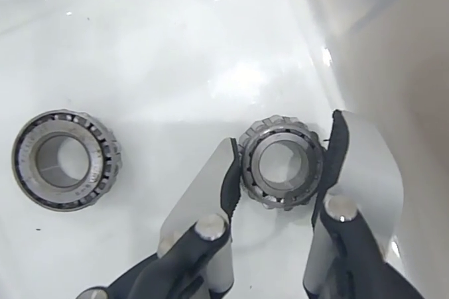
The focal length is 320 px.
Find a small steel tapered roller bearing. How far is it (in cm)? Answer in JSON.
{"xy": [278, 168], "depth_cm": 13.7}
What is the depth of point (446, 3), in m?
0.071
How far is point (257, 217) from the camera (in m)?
0.138
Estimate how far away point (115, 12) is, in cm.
12.9
